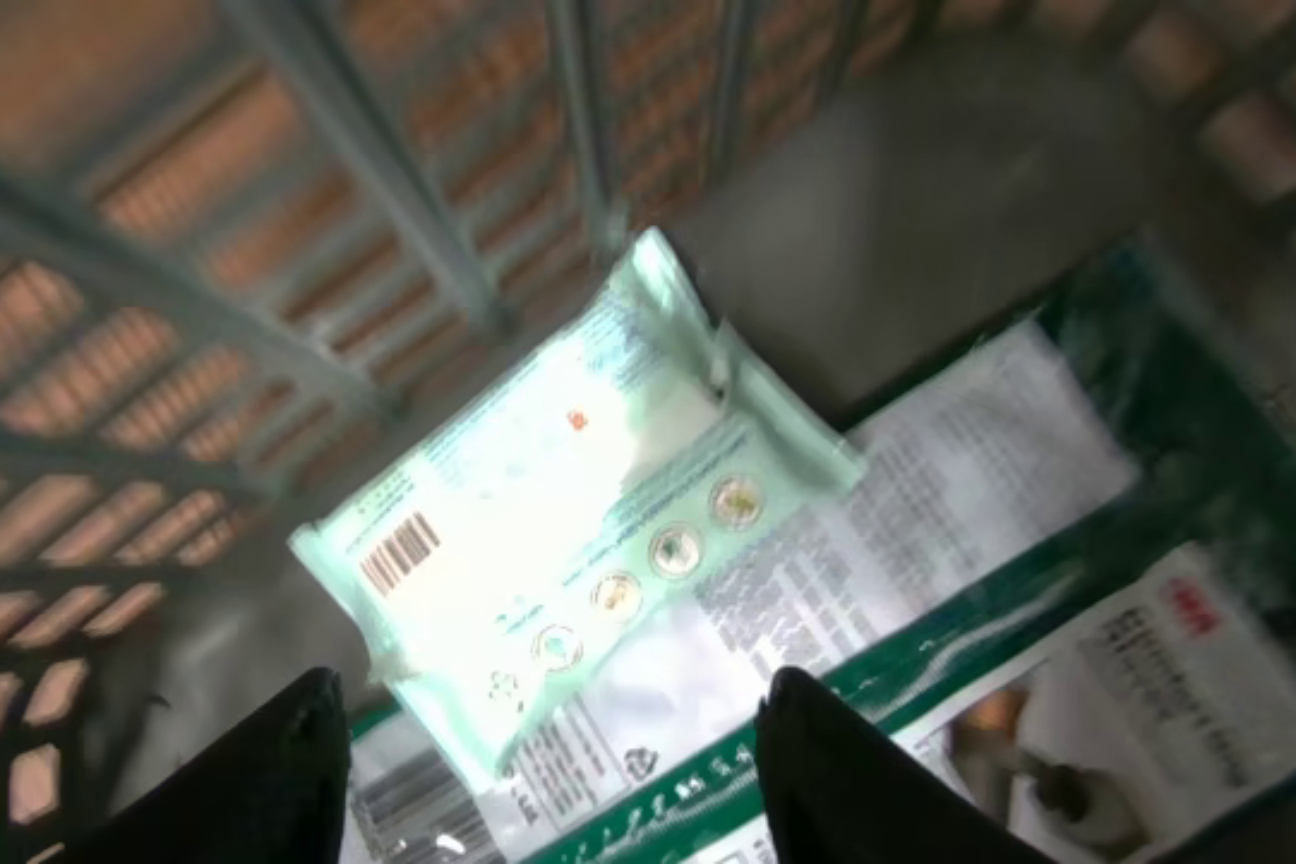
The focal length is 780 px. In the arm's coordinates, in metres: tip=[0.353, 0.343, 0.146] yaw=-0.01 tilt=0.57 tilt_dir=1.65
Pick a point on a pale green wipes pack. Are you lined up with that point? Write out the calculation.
Pale green wipes pack: pixel (637, 452)
Where the gripper would land: (568, 610)
Gap right in the picture ≈ 0.017 m
Gap up in the picture ≈ 0.040 m
Picture right, in the arm's axes = (cos(yaw), sin(yaw)) = (cos(-0.01), sin(-0.01)) = (1.000, -0.010)
Picture up, in the arm's axes = (-sin(yaw), cos(yaw)) = (0.010, 1.000)
Move = gap right · picture right + gap up · picture up = 0.017 · (1.000, -0.010) + 0.040 · (0.010, 1.000) = (0.017, 0.040) m
Goal = tip + move = (0.353, 0.343) + (0.017, 0.040) = (0.370, 0.383) m
Length of the move = √(0.017² + 0.040²) = 0.043 m
Lined up (within 0.02 m)? 0.043 ≥ 0.02, so no
